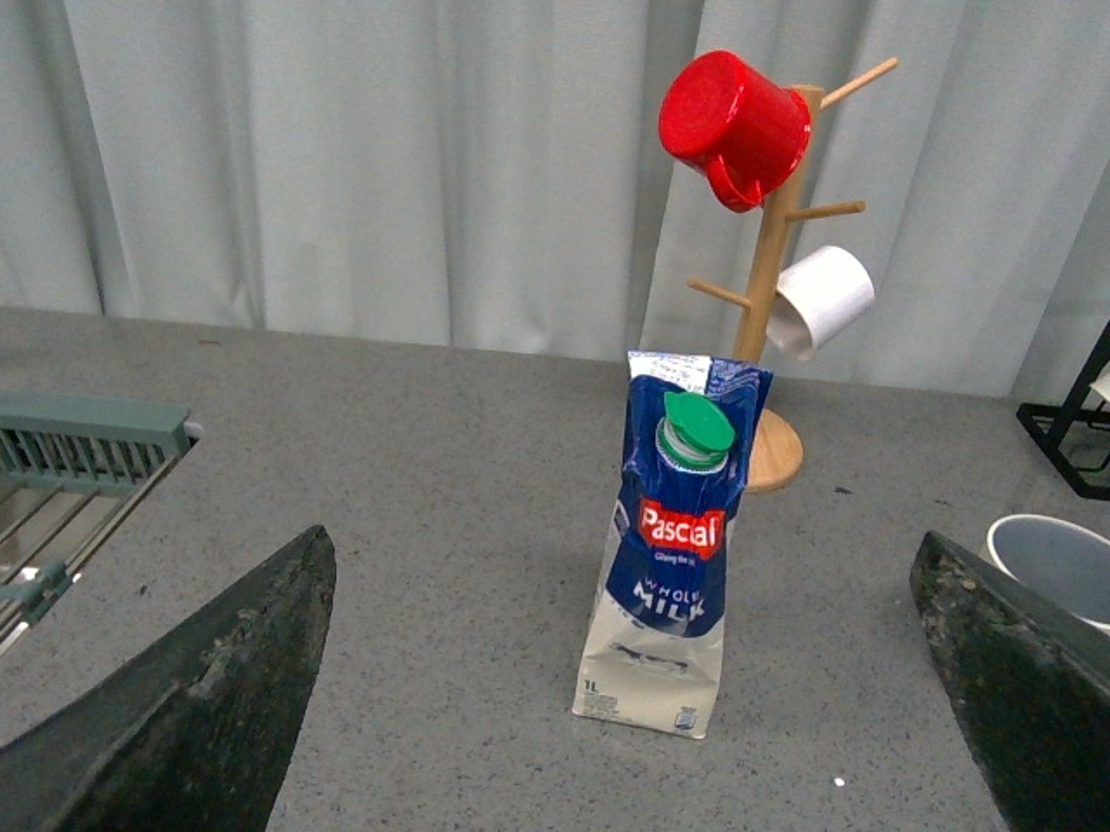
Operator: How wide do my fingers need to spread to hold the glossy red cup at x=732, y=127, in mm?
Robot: About 93 millimeters.
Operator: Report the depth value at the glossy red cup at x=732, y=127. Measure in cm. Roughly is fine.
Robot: Depth: 40 centimeters.
